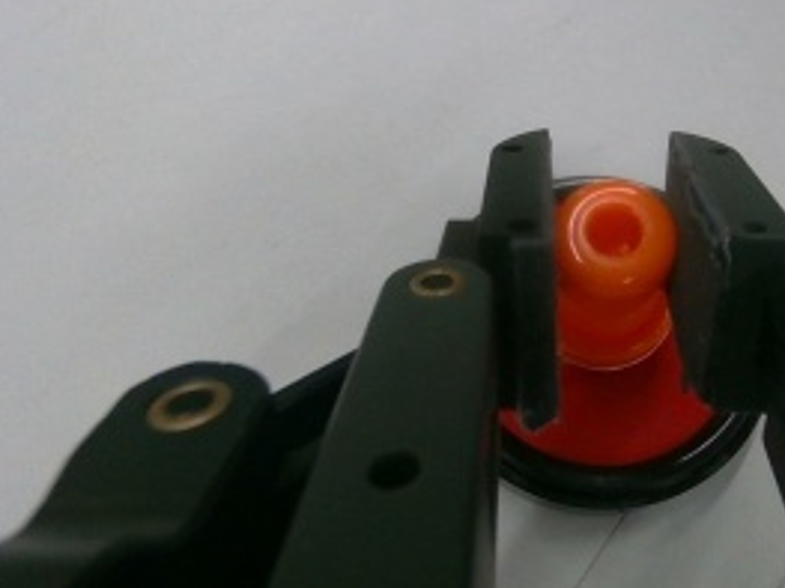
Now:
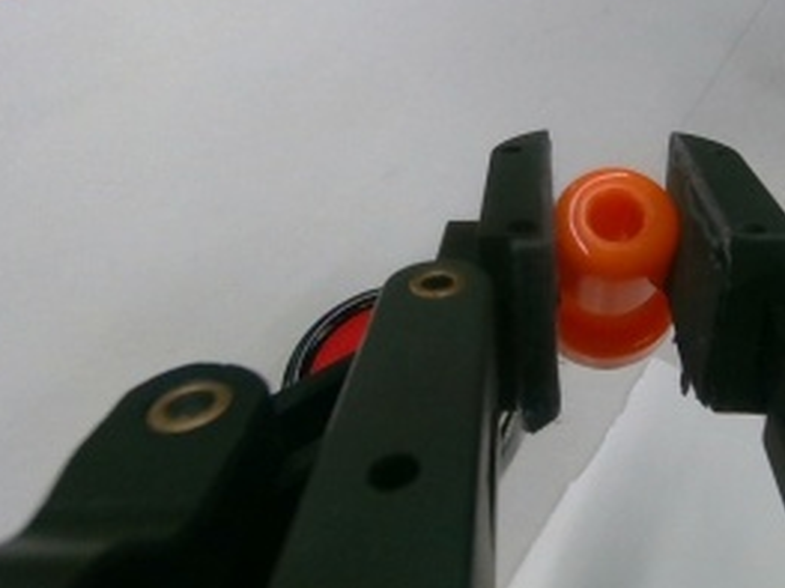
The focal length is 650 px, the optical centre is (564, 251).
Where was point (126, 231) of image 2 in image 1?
[222, 77]
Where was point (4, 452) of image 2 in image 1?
[65, 362]
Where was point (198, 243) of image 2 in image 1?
[311, 98]
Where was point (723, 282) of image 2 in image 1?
on the gripper
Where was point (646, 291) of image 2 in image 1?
moved
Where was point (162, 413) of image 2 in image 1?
on the gripper
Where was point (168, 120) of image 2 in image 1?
out of view
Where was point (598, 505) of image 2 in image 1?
out of view
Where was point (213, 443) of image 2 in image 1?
on the gripper
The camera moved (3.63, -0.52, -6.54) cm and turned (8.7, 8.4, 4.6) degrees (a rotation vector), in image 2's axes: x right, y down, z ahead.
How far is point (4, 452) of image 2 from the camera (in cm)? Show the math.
In image 1: (65, 362)
Lens distortion: small
Without the rotation = (65, 362) rotated by (-8.7, -8.4, -4.6) degrees = (-120, 544)
Shift in x = -120 − 4 = -124 px
Pixels from centre = -120 − 564 = -684 px
Depth = (focal length × move right − pixels from centre × move ahead) / shift = (650 × 3.63 − (-684) × (-6.54)) / (-124) = (2359.5 − 4473.36) / (-124) = -2113.86 / (-124) = 17.0 cm
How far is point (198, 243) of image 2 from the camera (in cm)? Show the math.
In image 1: (311, 98)
Lens distortion: small
Without the rotation = (311, 98) rotated by (-8.7, -8.4, -4.6) degrees = (193, 218)
Shift in y = 218 − 243 = -25 px
Pixels from centre = 218 − 251 = -33 px
Depth = (focal length × move down − pixels from centre × move ahead) / shift = (650 × (-0.52) − (-33) × (-6.54)) / (-25) = (-338 − 215.82) / (-25) = -553.82 / (-25) = 22.2 cm
